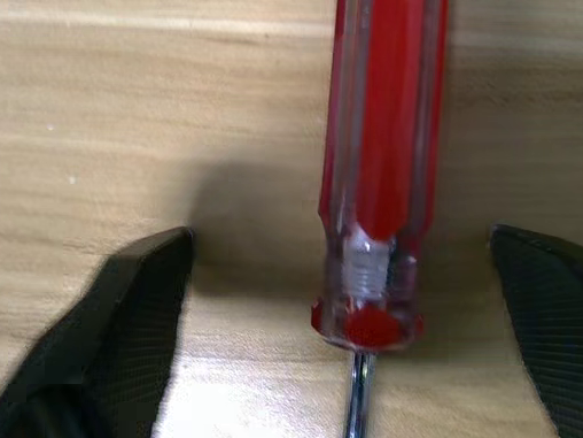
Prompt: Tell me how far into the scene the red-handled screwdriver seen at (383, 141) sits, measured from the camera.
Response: approx. 85 millimeters

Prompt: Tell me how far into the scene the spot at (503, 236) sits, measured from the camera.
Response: approx. 89 millimeters

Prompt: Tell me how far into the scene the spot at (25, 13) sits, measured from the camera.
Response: approx. 109 millimeters

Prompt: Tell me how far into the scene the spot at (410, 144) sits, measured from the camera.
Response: approx. 86 millimeters

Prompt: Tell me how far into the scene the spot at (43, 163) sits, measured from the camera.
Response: approx. 110 millimeters

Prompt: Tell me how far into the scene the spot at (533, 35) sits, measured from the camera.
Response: approx. 99 millimeters

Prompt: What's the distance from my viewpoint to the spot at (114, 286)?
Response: approx. 71 millimeters

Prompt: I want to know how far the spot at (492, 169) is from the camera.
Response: approx. 100 millimeters

